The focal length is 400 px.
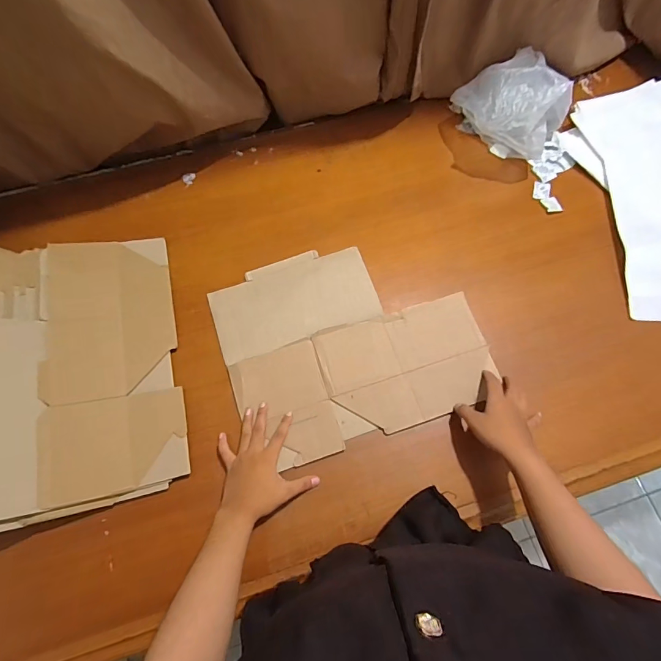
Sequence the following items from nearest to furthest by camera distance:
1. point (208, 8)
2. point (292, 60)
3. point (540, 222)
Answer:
point (208, 8) → point (292, 60) → point (540, 222)

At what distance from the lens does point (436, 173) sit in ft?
2.438

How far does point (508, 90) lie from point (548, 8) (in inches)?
5.11

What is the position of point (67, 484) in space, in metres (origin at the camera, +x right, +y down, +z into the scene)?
(-0.349, 0.204, 0.530)

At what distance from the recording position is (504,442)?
1.616ft

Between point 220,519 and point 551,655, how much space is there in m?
0.372

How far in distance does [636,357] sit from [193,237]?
0.756 meters

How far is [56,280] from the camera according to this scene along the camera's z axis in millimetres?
617

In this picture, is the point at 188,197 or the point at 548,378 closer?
the point at 548,378

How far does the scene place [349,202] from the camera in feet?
2.370

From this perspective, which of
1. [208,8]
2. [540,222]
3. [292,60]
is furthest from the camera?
[540,222]

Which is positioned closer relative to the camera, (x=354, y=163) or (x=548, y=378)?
(x=548, y=378)

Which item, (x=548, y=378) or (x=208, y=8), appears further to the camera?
(x=548, y=378)

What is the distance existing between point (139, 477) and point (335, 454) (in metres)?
0.275

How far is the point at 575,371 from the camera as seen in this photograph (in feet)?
2.068

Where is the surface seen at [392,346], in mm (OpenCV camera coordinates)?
(97, 25, 629)

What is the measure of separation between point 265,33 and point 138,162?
343 mm

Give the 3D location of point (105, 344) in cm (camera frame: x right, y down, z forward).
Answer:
(-34.4, 2.1, 61.1)

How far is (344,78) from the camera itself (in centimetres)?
65.4

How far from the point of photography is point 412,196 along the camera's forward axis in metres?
0.727

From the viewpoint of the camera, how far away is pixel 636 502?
1210mm

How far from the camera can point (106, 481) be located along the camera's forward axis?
545 millimetres

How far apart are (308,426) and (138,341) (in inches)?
11.67
